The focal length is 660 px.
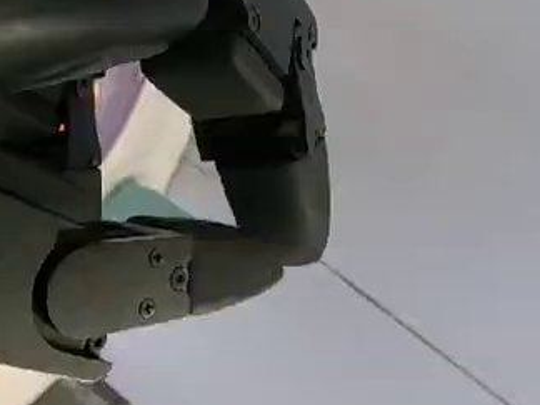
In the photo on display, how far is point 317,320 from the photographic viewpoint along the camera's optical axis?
2.121 ft

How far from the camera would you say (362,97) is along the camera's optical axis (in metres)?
0.557

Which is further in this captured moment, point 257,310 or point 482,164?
point 257,310

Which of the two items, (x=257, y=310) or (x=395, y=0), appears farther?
(x=257, y=310)

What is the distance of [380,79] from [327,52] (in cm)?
5.0

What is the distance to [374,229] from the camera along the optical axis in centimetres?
59.1

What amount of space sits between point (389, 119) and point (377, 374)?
0.810ft

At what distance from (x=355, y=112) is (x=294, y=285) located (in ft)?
0.604

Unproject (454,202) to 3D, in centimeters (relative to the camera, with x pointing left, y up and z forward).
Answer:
(-15.0, 0.0, 55.3)

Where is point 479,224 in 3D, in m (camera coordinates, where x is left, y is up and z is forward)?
(-0.169, -0.017, 0.549)

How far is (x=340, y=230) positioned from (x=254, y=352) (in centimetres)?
17.6

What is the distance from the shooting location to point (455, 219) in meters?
0.556

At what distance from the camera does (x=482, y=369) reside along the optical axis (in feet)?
1.928

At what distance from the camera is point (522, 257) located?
1.780 ft

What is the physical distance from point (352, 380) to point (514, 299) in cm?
17.9

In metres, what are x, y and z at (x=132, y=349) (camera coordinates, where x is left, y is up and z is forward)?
(0.163, -0.174, 0.770)

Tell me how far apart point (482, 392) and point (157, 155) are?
36.2cm

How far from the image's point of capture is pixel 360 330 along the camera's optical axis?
0.628m

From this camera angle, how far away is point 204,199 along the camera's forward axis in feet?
2.176

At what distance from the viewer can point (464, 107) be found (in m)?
0.524
